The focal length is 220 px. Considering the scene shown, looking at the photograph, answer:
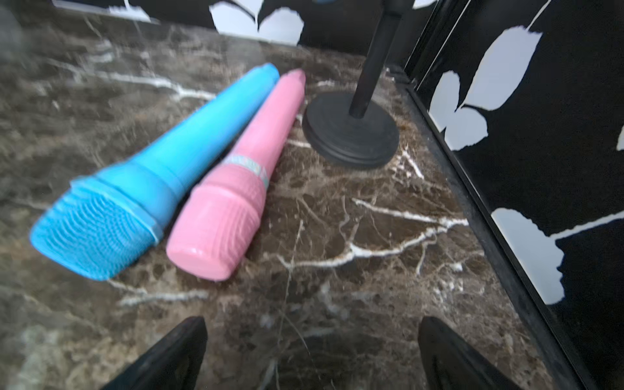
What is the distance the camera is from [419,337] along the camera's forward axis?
9.3 cm

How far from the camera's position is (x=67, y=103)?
0.199m

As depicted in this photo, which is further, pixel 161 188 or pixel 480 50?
pixel 480 50

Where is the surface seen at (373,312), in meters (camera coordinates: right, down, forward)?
(0.045, 0.073, 0.153)

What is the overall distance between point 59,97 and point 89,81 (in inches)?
1.22

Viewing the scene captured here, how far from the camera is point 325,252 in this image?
6.69 inches

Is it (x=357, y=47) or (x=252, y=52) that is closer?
(x=252, y=52)

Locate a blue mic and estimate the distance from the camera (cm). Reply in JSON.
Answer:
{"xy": [151, 168], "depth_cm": 13.2}

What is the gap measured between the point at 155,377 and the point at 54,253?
0.287 ft

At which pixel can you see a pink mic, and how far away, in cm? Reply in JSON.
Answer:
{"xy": [237, 189], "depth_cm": 13.3}

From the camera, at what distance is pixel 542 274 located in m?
0.243

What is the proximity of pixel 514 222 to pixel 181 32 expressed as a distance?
19.55 inches

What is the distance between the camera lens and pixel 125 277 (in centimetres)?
13.5

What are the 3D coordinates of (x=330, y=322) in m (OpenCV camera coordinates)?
(0.014, 0.075, 0.144)

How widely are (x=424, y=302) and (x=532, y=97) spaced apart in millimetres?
271

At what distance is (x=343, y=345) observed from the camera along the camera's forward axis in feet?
0.456

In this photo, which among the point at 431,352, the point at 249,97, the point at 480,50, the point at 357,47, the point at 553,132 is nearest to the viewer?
the point at 431,352

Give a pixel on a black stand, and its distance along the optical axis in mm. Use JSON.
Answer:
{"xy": [351, 138], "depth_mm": 222}

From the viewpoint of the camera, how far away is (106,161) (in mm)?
176

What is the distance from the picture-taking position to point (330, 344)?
138 millimetres
